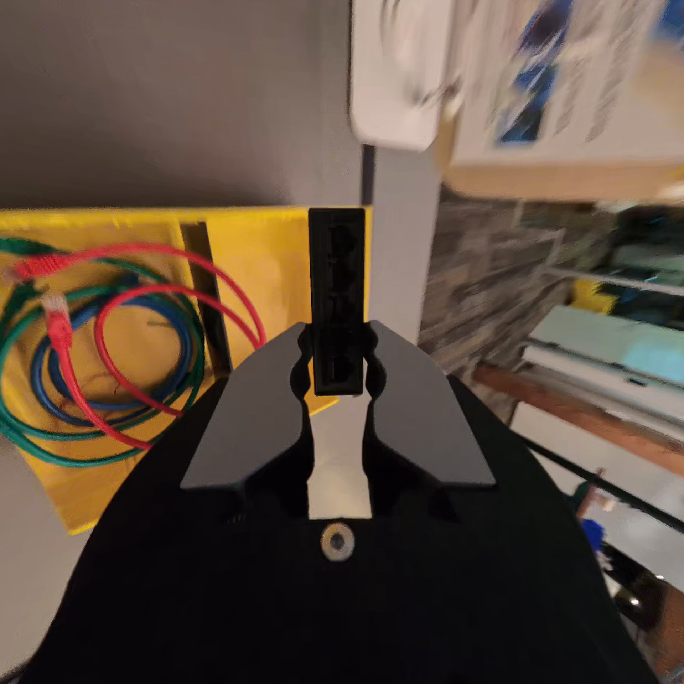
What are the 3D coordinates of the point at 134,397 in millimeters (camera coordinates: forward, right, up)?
(288, -208, -56)

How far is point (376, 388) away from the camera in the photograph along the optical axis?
10.2 cm

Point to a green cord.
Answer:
(76, 463)

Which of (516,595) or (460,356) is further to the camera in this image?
(460,356)

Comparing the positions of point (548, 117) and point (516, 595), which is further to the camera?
point (548, 117)

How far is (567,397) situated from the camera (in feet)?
7.927

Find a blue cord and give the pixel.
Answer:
(38, 381)

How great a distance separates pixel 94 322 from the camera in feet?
0.809

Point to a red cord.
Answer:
(178, 289)

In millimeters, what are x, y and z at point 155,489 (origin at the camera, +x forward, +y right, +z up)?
(62, -40, -32)

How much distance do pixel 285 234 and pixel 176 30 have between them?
0.558 feet

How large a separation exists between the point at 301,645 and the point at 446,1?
57.6 centimetres

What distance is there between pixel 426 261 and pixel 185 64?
41.9 cm

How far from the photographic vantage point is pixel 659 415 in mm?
3336

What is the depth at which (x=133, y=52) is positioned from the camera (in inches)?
8.21

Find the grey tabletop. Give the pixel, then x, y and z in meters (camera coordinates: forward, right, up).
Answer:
[166,92], at (0.228, -0.139, 0.198)

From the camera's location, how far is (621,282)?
2.854 m

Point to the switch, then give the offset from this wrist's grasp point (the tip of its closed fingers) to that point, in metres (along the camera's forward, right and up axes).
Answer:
[336, 296], offset (-0.019, -0.001, 0.014)

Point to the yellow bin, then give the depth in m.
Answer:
(259,237), 0.310 m

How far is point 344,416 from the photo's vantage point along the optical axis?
54.7 centimetres

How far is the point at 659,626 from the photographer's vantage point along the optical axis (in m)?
4.502

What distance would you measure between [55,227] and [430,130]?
1.493 ft

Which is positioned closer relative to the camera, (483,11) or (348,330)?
(348,330)
